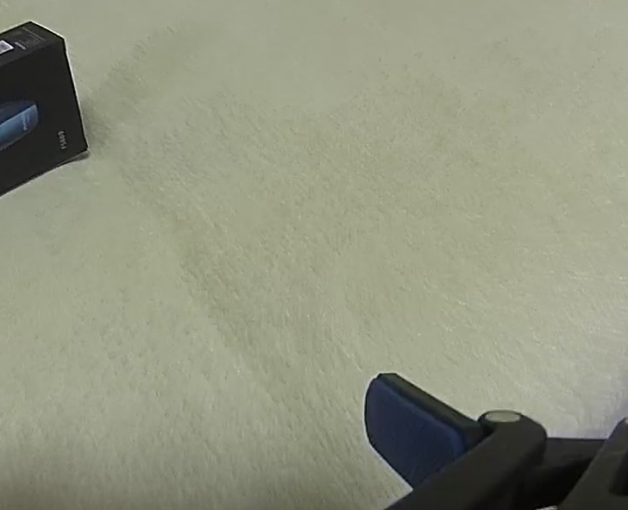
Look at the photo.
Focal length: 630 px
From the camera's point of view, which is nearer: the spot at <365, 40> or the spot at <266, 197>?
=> the spot at <266, 197>
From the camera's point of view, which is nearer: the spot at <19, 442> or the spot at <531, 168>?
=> the spot at <19, 442>
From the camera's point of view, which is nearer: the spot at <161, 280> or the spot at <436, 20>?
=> the spot at <161, 280>
